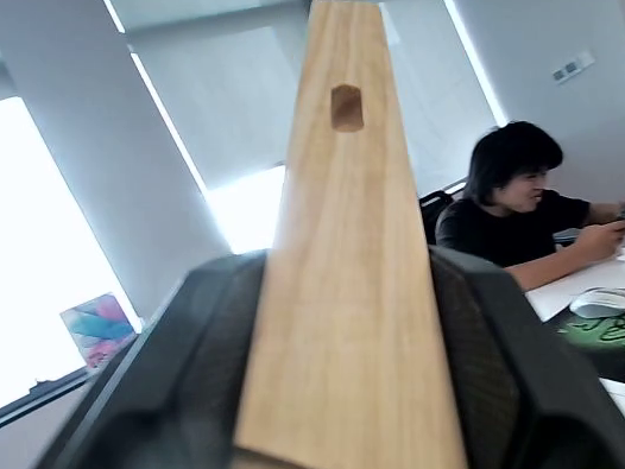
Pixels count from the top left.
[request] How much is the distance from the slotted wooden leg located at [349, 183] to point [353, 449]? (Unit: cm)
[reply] 5.8
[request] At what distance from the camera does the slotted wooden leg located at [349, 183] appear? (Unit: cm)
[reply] 9.0
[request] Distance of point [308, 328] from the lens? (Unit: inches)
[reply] 2.8
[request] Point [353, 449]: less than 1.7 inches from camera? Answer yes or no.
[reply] no
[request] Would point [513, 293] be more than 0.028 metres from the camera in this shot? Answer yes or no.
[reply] yes
